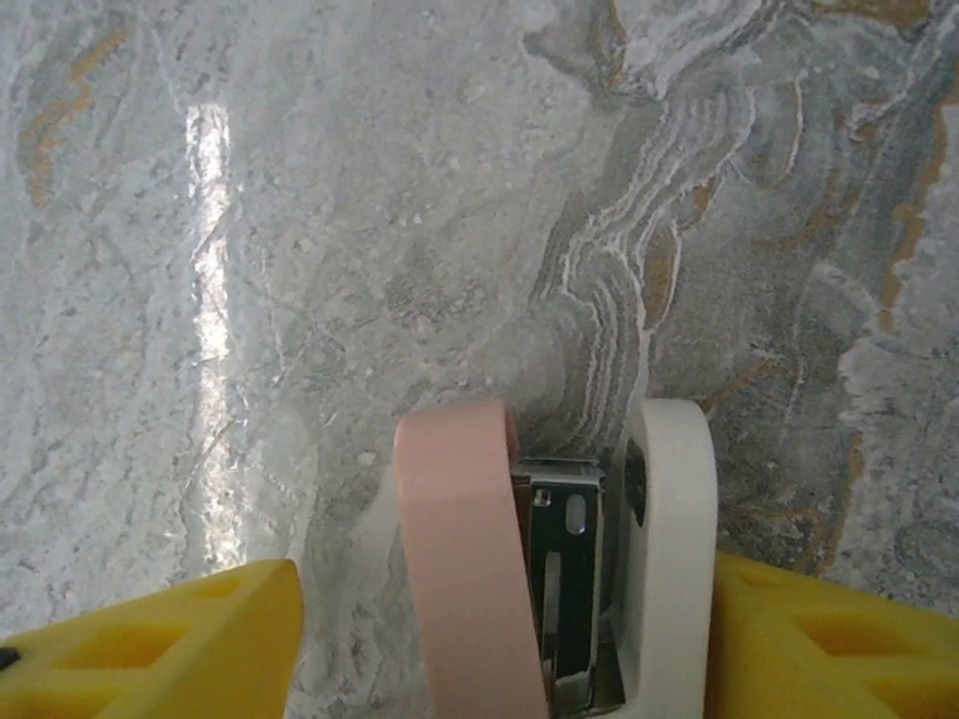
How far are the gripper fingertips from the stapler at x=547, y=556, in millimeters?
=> around 20 mm
